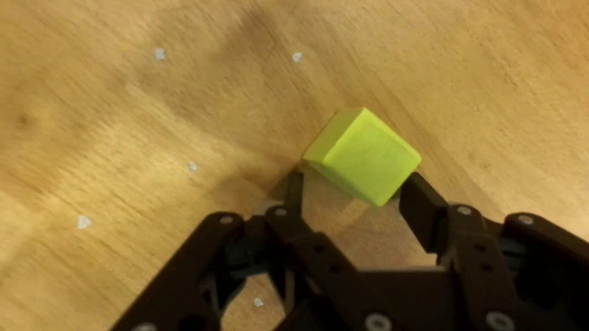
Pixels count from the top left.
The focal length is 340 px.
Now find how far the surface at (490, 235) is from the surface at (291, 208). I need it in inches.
About 2.7 inches
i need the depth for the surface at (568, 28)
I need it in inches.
About 6.5 inches
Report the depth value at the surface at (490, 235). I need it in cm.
About 11.5 centimeters
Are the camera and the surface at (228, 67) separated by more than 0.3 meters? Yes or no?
No
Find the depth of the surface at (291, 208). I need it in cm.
About 12.6 centimeters
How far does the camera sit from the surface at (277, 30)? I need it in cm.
About 15.0 centimeters
